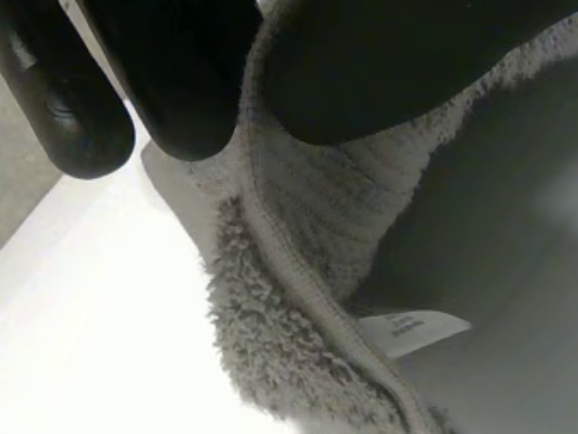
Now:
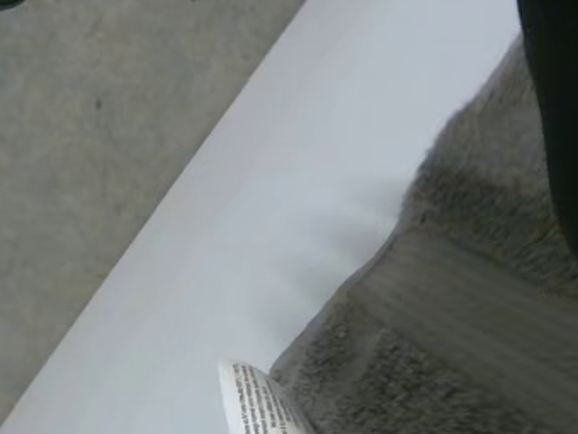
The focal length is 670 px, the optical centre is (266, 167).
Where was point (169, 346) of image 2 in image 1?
[109, 224]
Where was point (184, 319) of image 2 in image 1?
[125, 201]
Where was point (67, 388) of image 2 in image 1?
[21, 263]
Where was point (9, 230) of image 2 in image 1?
out of view
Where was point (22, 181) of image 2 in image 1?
out of view
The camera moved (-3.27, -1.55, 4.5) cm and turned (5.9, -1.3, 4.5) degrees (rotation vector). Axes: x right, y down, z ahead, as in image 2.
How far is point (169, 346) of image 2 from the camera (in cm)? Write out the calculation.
Match in image 1: (109, 224)
Lens distortion: small
With the camera's turn undone = (109, 224) rotated by (-5.9, 1.3, -4.5) degrees = (130, 306)
Parallax in y = 306 - 346 = -40 px
Pixels from centre = 306 - 167 = 139 px
Depth = (focal length · move down - pixels from centre · move ahead) / parallax = (670 · (-1.55) - 139 · 4.5) / (-40) = (-1038.5 - 625.5) / (-40) = -1664 / (-40) = 41.6 cm
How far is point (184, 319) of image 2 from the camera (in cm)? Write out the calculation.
Match in image 1: (125, 201)
Lens distortion: small
With the camera's turn undone = (125, 201) rotated by (-5.9, 1.3, -4.5) degrees = (145, 281)
Parallax in x = 145 - 184 = -39 px
Pixels from centre = 145 - 266 = -121 px
Depth = (focal length · move right - pixels from centre · move ahead) / parallax = (670 · (-3.27) - (-121) · 4.5) / (-39) = (-2190.9 - (-544.5)) / (-39) = -1646.4 / (-39) = 42.2 cm
